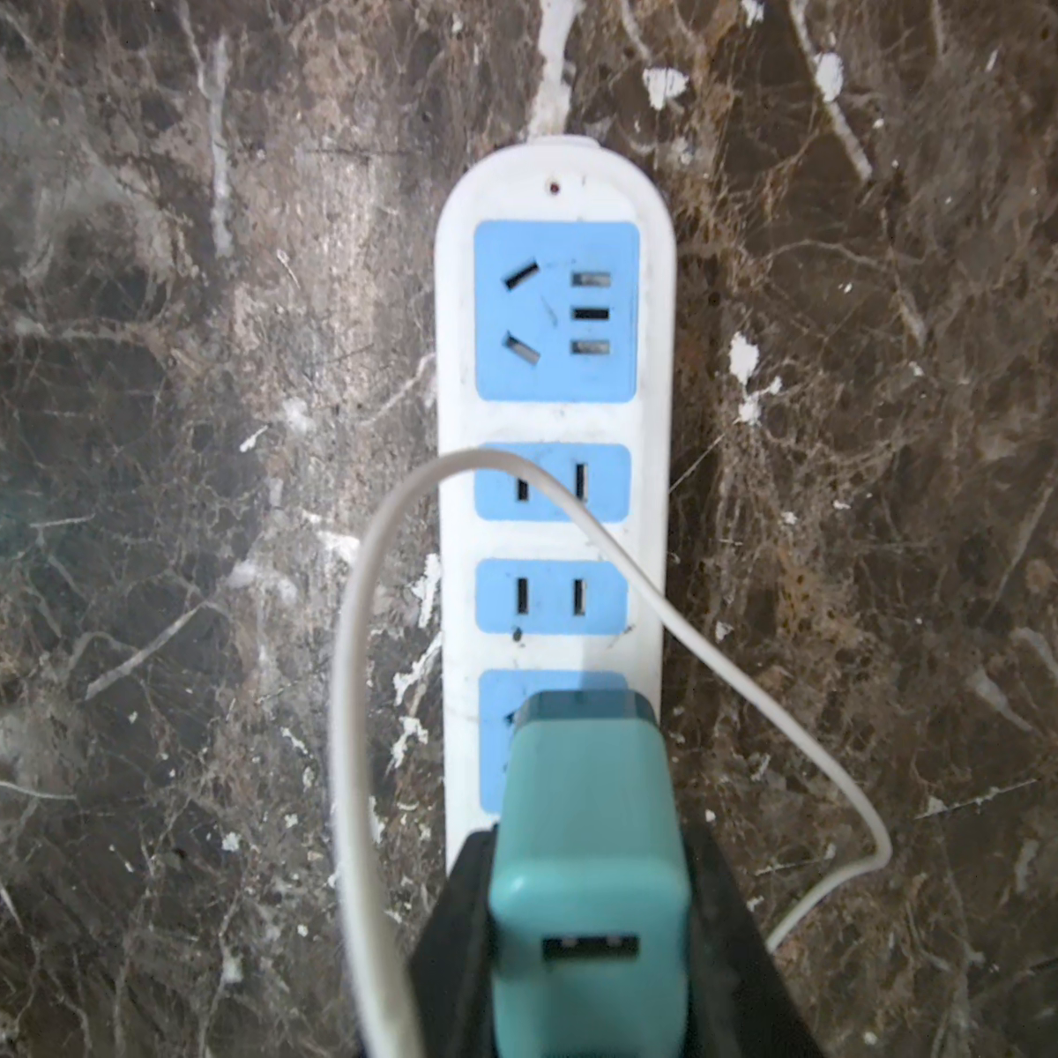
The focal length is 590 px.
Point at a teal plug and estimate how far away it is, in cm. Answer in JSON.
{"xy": [588, 897], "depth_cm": 7.3}
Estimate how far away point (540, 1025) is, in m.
0.075
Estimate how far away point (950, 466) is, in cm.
15.4
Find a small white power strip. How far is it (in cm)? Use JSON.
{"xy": [553, 251], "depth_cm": 12.2}
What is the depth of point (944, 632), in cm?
16.1
